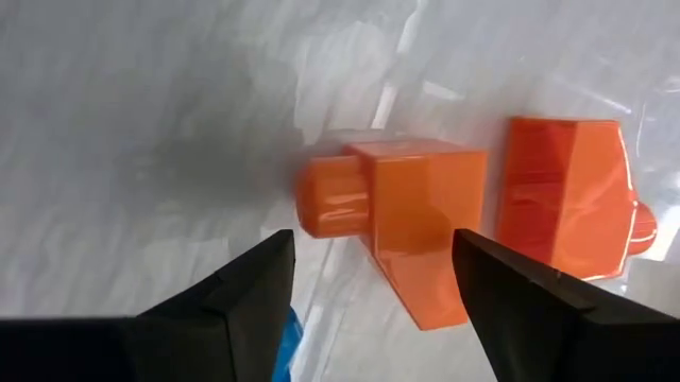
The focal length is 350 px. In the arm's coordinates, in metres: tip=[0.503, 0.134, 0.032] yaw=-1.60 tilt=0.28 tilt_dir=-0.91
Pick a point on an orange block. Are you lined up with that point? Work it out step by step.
Orange block: pixel (409, 216)
Where the gripper would land: (373, 248)
Offset right in the picture ≈ 0.011 m
Offset up in the picture ≈ 0.010 m
Picture right, in the arm's axes = (cos(yaw), sin(yaw)) = (cos(-1.60), sin(-1.60)) = (-0.029, -1.000)
Picture up, in the arm's axes = (-sin(yaw), cos(yaw)) = (1.000, -0.029)
Move = offset right × picture right + offset up × picture up = 0.011 × (-0.029, -1.000) + 0.010 × (1.000, -0.029) = (0.010, -0.011) m
Goal = tip + move = (0.503, 0.134) + (0.010, -0.011) = (0.513, 0.123) m
Length of the move = √(0.010² + (-0.011)²) = 0.015 m
Lined up (within 0.02 m)? 0.015 < 0.02, so yes
